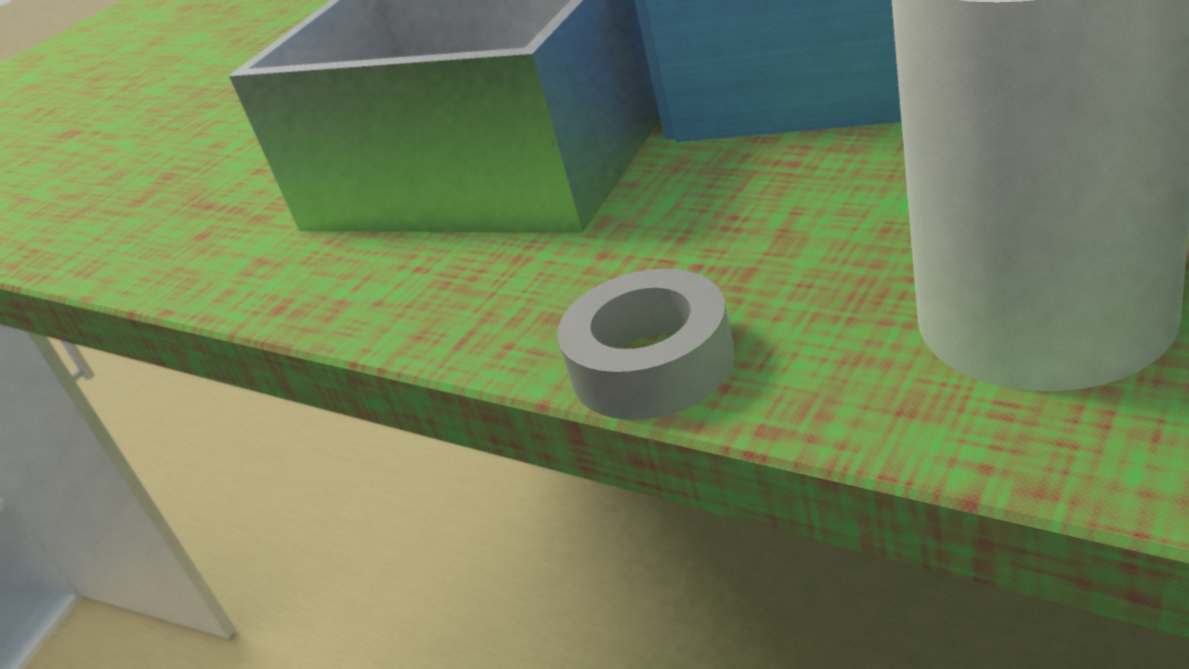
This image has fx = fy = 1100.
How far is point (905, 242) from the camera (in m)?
0.376
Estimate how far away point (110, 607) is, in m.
1.377
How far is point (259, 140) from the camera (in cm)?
46.9
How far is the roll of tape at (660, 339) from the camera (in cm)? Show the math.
True size: about 5.1 cm
Edges: (568, 369), (727, 319)
Apparent size = sqrt((727 - 568)^2 + (369 - 319)^2) = 167 px
Distance from the camera = focal length * true size / apparent size = 1100 * 5.1 / 167 = 33.6 cm
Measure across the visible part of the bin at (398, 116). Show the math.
True size: about 17.6 cm
Edges: (247, 116), (659, 116)
Apparent size = 659 - 247 = 412 px
